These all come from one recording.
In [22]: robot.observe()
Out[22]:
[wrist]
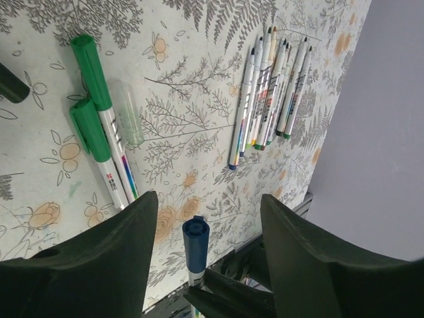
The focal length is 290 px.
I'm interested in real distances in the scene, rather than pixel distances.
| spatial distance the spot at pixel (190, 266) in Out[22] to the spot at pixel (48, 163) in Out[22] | 0.103 m |
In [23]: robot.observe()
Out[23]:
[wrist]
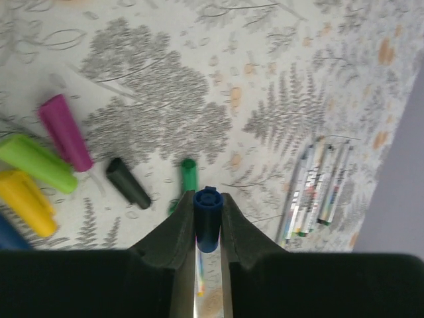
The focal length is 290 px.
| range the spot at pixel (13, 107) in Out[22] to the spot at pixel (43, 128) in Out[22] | 0.019 m |
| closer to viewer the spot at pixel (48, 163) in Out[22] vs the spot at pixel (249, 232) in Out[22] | the spot at pixel (48, 163) in Out[22] |
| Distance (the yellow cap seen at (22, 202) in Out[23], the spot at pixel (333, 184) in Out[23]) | 0.398 m |
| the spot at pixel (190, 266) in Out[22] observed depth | 0.148 m |
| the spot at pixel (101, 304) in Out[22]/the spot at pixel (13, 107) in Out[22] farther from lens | the spot at pixel (13, 107) in Out[22] |
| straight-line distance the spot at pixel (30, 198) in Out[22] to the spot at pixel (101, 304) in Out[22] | 0.123 m |
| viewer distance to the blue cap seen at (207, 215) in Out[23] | 0.120 m |
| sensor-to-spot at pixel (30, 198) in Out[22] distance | 0.167 m |
